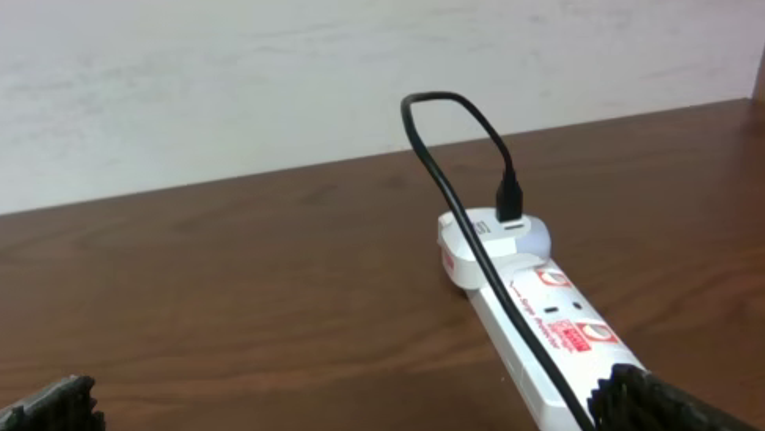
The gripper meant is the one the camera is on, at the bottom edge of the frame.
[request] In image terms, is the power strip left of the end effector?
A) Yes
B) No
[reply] B
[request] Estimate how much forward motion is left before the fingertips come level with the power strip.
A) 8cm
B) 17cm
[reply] B
